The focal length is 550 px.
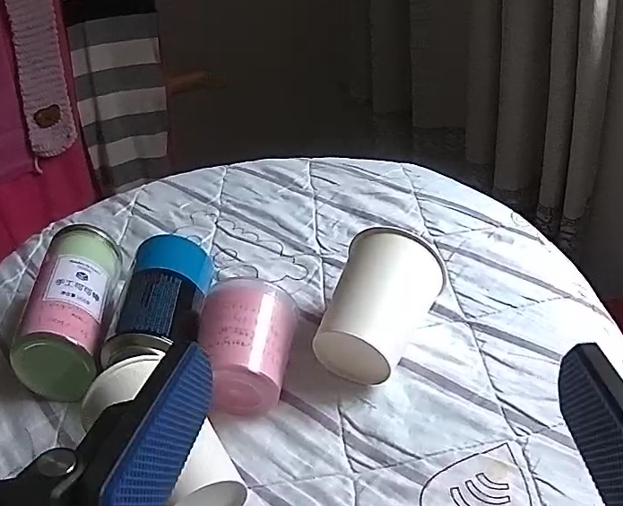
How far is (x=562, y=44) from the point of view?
2.470 feet

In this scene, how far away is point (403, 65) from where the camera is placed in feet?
4.030

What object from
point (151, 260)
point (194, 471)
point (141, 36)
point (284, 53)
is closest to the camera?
point (194, 471)

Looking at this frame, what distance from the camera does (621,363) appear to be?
1.080 feet

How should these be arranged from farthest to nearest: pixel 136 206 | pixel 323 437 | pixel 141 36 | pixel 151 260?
pixel 141 36
pixel 136 206
pixel 151 260
pixel 323 437

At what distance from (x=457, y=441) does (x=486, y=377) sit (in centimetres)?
5.5

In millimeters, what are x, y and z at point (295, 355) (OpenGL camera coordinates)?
(-12, -70, -372)

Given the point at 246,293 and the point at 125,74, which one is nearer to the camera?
the point at 246,293

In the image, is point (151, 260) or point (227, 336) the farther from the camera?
point (151, 260)

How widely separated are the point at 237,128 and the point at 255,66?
19.4 cm

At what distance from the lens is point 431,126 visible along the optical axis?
1221 millimetres

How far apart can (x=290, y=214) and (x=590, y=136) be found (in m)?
0.569

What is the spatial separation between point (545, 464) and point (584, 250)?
0.800m

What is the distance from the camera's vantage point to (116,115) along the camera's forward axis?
1.124m

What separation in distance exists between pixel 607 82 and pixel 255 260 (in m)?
0.669

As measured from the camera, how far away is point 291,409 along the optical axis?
334 millimetres

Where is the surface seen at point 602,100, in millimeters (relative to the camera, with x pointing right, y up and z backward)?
(470, 243, -779)

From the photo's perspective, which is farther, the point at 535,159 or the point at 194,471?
the point at 535,159

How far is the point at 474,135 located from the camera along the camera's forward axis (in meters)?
1.042

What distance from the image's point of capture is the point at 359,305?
330 mm

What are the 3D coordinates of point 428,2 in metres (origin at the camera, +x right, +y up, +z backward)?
(0.237, 0.527, -1.055)

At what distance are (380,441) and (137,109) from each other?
1028mm

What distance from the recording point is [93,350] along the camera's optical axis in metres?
0.348
